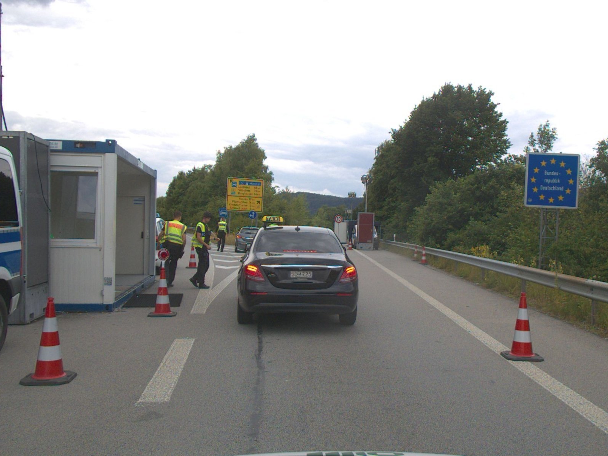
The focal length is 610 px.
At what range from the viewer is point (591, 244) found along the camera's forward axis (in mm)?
16694

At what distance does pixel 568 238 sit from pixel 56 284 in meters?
15.6

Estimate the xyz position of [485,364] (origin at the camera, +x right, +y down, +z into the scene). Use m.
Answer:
(2.10, 1.51, 7.06)

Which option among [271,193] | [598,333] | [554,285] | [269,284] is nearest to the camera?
[269,284]

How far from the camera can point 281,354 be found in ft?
25.2

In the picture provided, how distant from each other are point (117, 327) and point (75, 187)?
8.07m

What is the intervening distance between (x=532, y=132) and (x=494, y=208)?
901cm

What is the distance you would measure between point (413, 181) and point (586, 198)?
92.4ft

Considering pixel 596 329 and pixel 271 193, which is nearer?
pixel 596 329

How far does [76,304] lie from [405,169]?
1524 inches

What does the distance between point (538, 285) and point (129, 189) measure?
10710 mm

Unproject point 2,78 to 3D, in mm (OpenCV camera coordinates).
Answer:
(-4620, -2176, 9536)

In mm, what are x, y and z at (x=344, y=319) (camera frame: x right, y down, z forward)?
(631, 1353, 9498)

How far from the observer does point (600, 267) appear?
1350 centimetres

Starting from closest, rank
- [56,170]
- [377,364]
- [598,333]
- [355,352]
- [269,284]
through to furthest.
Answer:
[377,364] < [355,352] < [269,284] < [598,333] < [56,170]

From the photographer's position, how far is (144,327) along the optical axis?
9.12m

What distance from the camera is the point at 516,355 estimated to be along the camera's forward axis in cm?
735

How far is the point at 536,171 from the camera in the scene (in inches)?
688

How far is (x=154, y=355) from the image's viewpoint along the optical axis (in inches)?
280

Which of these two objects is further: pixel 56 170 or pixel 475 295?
pixel 475 295

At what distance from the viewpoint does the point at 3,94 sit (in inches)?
379

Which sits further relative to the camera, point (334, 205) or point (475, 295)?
point (334, 205)

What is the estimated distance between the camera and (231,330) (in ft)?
29.3
